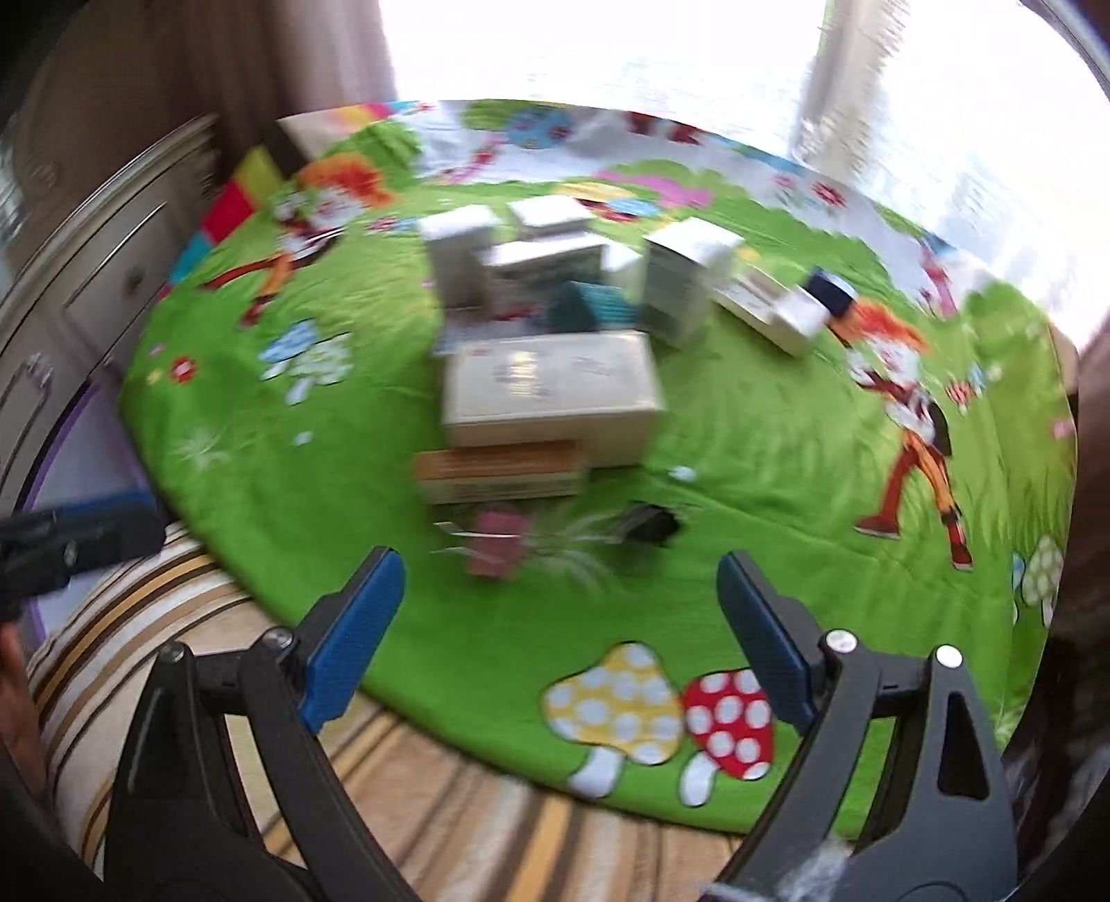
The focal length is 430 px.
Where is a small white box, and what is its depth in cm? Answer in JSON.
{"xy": [587, 386], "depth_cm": 19.1}
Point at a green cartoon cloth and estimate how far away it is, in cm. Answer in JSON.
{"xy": [279, 402], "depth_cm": 25.1}
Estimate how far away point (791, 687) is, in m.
0.064
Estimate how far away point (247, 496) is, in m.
0.211
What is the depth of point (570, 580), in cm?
19.2
